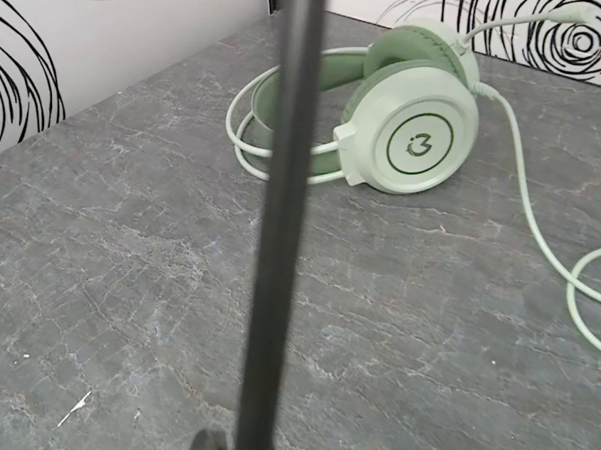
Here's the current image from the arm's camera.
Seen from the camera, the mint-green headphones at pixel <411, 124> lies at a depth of 14.5 in.
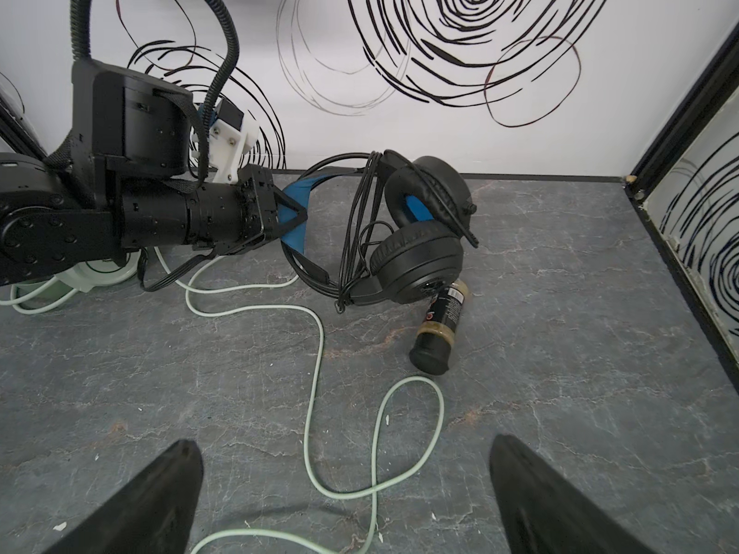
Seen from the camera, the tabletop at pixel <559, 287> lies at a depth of 16.1 in.
